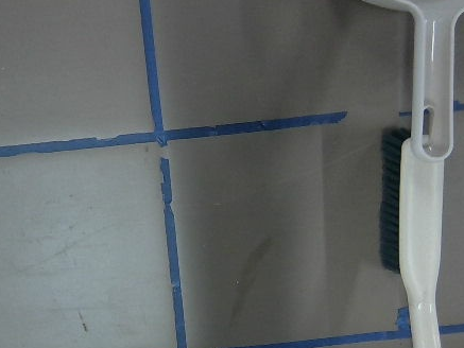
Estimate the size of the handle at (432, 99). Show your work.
True size ≈ 11.9 cm
Edge pixels: (431, 160), (435, 16)
Size in pixels = sqrt((435 - 431)^2 + (160 - 16)^2) = 144 px
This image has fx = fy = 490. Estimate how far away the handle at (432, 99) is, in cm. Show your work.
Depth = focal length * true size / size in pixels = 490 * 11.9 / 144 = 40.5 cm
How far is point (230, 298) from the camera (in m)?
0.524
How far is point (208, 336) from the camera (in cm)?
53.3
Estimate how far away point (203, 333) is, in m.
0.532
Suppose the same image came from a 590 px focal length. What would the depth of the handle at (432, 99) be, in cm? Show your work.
Depth = focal length * true size / size in pixels = 590 * 11.9 / 144 = 48.8 cm
